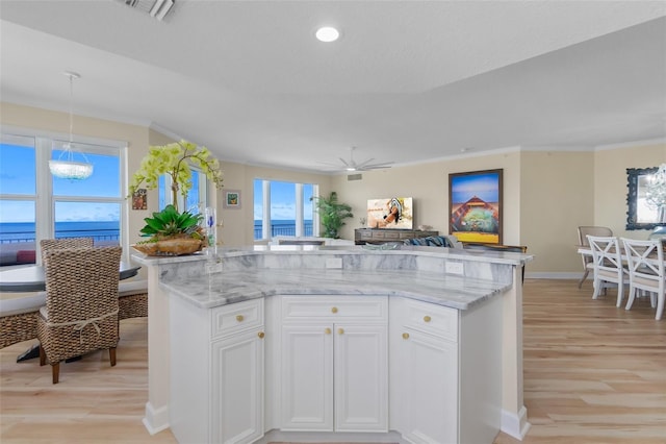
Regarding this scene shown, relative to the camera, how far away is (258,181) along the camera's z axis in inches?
333

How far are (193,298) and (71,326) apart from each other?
1.63m

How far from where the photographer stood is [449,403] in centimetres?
155

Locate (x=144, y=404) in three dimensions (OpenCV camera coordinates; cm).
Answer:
(-127, 123, 217)

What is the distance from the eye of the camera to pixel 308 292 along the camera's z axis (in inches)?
69.3

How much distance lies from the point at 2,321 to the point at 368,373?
2.84 m

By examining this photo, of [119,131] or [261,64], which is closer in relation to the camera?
[261,64]

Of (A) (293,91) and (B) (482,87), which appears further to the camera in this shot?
(B) (482,87)

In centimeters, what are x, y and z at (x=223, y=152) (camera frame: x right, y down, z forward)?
(-233, -147, 682)

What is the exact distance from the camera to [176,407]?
186cm

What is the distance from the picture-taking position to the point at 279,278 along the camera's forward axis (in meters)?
2.05

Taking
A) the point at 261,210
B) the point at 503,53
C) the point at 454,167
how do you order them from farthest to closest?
the point at 261,210
the point at 454,167
the point at 503,53

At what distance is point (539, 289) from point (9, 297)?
7.42 meters

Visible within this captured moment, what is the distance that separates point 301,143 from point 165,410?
469 centimetres

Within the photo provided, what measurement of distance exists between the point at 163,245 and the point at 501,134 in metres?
5.31

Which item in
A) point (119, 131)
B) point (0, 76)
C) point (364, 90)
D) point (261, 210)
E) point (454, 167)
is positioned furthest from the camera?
point (261, 210)

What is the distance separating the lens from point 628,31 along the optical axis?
231cm

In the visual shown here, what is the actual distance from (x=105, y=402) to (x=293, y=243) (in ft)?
11.3

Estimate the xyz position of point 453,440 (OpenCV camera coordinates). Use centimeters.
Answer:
(58, 105, 155)

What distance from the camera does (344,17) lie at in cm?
159

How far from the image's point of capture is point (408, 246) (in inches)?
106

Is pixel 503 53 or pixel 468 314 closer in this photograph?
pixel 468 314

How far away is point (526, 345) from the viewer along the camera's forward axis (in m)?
3.13
